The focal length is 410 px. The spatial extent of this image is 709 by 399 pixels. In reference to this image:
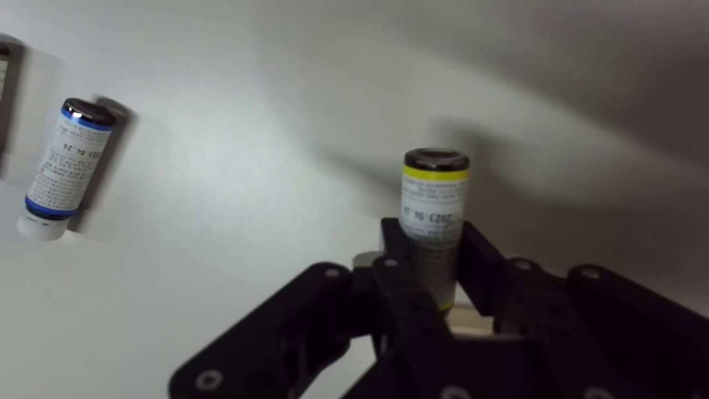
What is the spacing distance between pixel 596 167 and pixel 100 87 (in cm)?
26.8

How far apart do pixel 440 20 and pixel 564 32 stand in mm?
60

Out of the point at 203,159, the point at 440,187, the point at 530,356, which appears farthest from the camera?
the point at 203,159

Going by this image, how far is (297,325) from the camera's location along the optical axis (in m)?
0.098

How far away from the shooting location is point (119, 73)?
0.221m

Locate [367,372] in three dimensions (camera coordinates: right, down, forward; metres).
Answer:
(0.002, 0.037, 0.087)

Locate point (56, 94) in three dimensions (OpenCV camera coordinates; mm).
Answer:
(-167, -60, 226)

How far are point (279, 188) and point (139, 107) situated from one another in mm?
89

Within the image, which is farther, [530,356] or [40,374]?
[40,374]

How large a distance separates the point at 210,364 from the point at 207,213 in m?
0.159

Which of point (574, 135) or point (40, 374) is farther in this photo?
point (40, 374)

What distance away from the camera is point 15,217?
243mm

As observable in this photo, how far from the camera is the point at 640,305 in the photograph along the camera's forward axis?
0.350ft

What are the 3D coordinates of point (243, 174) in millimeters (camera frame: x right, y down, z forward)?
(-62, -15, 225)

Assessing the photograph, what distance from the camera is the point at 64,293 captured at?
0.819 feet

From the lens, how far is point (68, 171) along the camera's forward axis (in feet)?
0.698

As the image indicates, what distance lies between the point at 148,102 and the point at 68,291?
12.9cm

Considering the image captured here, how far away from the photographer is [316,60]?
0.690 ft

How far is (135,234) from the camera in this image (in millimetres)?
238

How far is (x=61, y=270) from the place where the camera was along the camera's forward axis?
0.247 meters

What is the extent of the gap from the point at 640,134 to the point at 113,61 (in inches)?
10.92

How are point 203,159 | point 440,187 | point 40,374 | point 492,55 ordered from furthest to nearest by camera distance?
point 40,374 → point 203,159 → point 492,55 → point 440,187
